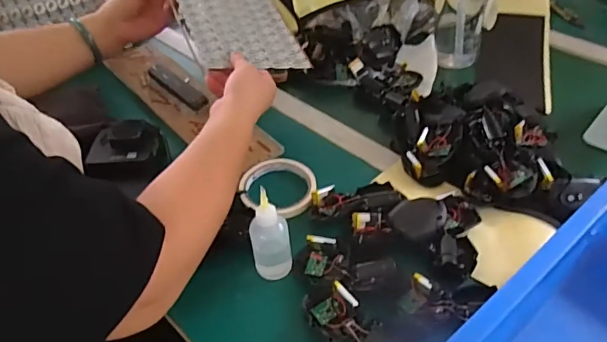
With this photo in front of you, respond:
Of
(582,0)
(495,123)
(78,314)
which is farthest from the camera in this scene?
(582,0)

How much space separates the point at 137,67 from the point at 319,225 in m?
0.469

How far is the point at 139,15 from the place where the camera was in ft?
2.418

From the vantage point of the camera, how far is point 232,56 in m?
0.621

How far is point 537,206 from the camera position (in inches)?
21.08

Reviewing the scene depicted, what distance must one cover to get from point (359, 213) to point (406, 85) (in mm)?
302

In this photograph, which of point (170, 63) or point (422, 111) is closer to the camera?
point (422, 111)

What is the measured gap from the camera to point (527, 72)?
0.782m

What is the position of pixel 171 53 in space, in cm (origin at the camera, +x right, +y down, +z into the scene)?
(-24.2, -21.3, 90.3)

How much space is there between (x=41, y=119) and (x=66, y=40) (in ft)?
1.090

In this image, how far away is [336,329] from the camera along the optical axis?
0.448 meters

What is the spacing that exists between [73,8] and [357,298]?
0.685m

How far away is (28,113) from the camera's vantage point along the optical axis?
0.407 metres

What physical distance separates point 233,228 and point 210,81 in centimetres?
19.5

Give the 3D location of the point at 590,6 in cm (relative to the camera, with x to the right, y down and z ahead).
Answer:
(60.2, -34.3, 102.7)

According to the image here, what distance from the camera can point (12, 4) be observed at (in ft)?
2.575

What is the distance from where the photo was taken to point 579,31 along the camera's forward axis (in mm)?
865

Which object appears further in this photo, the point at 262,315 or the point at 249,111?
the point at 249,111

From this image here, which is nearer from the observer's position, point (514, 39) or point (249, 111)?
point (249, 111)

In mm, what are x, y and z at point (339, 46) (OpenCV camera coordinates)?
(58, -202, 800)

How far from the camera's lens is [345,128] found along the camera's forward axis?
2.233 ft

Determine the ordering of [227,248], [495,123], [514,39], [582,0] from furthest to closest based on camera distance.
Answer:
[582,0] > [514,39] > [495,123] > [227,248]

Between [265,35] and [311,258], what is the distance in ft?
1.100
